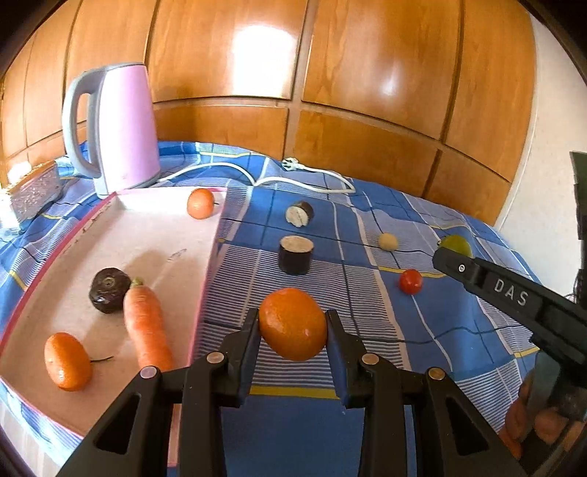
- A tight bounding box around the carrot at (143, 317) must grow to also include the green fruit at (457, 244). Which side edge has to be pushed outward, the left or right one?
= right
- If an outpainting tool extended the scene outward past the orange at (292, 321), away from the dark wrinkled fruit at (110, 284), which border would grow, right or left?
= right
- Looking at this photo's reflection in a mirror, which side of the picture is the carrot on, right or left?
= right
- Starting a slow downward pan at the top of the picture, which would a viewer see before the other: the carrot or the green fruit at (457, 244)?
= the green fruit
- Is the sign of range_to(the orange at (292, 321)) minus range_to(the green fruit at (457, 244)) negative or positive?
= negative
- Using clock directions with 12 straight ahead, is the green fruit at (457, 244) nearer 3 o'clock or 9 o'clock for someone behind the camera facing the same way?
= 3 o'clock
